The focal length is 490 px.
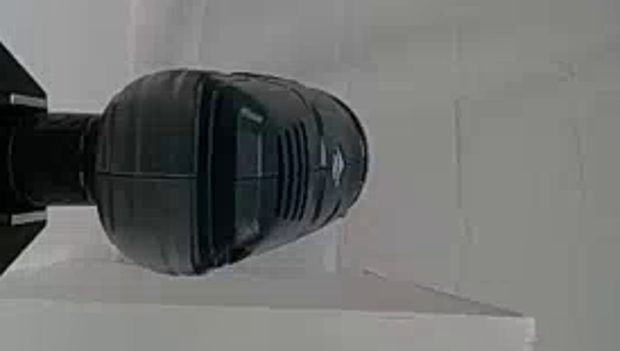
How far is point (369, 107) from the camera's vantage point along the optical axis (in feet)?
3.158

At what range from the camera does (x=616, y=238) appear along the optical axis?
1.012 m

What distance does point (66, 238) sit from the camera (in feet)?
1.896

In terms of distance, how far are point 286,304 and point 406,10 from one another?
81.9 cm

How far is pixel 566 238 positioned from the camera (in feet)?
3.260

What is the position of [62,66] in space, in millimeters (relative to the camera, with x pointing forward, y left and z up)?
(539, 293, 129)

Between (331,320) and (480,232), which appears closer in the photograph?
(331,320)

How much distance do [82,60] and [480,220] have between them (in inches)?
29.59

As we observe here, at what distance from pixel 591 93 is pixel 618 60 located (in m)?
0.098

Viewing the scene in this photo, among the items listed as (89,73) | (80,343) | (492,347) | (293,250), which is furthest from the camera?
(293,250)

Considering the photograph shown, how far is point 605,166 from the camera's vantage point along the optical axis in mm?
1030

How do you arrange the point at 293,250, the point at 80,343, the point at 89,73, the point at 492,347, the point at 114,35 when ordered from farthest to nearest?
the point at 293,250 → the point at 114,35 → the point at 89,73 → the point at 492,347 → the point at 80,343

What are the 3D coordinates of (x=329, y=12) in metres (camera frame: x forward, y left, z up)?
(0.978, -0.036, 0.326)

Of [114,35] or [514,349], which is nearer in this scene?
[514,349]

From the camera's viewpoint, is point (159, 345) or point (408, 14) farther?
point (408, 14)

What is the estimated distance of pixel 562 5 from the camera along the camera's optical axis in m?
1.066

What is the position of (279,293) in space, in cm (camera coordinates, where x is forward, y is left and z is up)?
(39.4, 2.6, -9.4)

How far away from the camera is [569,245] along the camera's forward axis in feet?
3.256

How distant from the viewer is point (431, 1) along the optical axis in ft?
3.340

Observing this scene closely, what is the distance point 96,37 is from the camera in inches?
26.27

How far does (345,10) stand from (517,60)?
1.172ft

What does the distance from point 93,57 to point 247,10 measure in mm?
382

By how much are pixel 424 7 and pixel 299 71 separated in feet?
0.954
